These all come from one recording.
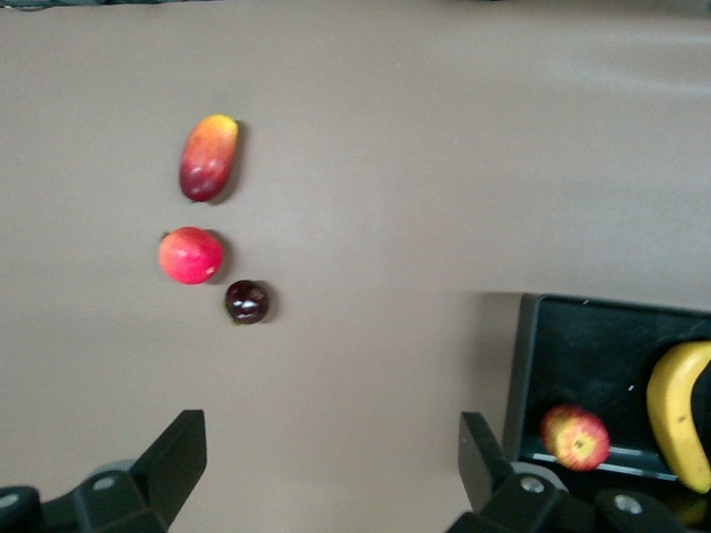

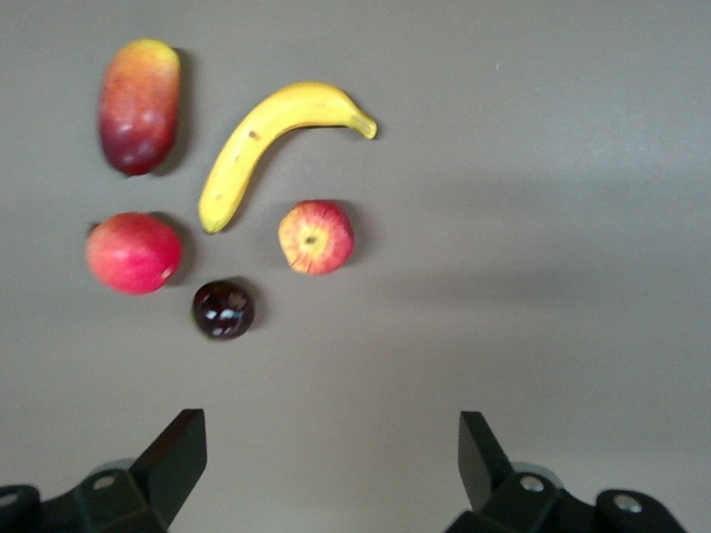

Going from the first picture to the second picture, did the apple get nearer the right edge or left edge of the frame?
left edge
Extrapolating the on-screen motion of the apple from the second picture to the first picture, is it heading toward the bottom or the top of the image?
the bottom
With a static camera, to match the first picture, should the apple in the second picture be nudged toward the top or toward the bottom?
toward the bottom
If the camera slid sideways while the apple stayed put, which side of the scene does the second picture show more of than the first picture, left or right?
right
